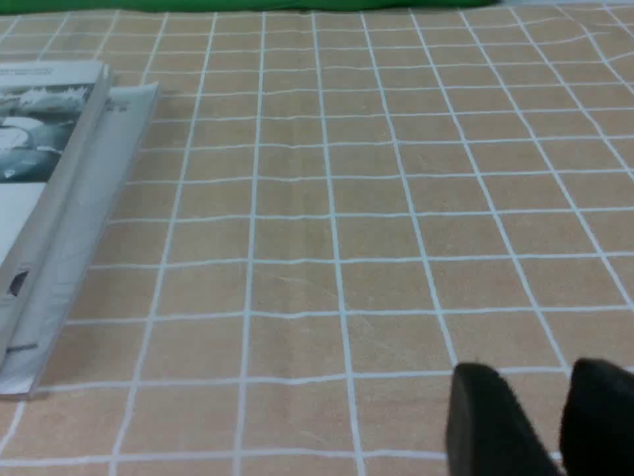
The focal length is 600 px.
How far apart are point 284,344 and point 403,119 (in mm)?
249

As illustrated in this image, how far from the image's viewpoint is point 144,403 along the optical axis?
28.0cm

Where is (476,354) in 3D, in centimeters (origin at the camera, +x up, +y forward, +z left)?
(-5.9, 30.4, -8.1)

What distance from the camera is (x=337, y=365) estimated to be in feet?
0.975

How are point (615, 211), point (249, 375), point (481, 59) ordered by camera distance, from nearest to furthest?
1. point (249, 375)
2. point (615, 211)
3. point (481, 59)

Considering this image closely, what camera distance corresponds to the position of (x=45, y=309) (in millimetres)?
320

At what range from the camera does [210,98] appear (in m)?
0.513

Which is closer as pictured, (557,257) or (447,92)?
(557,257)

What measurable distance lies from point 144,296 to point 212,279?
39 mm

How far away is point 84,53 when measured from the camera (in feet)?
1.935

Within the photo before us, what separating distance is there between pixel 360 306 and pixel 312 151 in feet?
0.525

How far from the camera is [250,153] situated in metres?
0.447

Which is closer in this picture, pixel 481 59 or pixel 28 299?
pixel 28 299

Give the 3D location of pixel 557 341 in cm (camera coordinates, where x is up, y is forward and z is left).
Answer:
(-5.3, 31.0, -12.4)

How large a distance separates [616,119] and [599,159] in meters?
0.066

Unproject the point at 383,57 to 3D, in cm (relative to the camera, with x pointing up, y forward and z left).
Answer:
(17.2, 57.6, -6.3)

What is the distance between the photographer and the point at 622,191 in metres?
0.409

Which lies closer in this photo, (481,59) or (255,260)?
(255,260)

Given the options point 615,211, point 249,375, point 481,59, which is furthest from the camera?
point 481,59

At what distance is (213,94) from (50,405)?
317 millimetres

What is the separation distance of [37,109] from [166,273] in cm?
17.2

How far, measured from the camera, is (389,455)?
260mm

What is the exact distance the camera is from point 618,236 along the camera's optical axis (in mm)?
374
